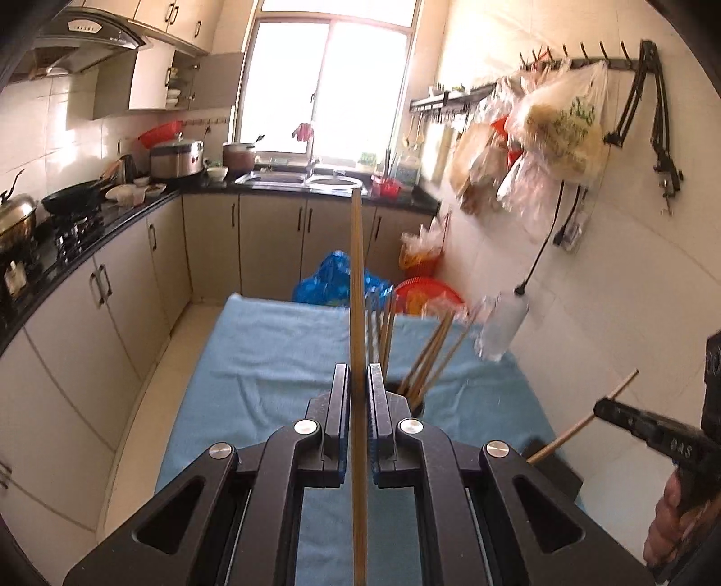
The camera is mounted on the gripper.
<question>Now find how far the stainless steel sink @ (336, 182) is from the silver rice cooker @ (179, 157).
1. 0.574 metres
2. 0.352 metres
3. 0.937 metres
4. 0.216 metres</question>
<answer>3</answer>
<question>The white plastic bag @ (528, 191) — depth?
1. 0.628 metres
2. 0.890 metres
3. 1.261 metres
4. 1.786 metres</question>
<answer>1</answer>
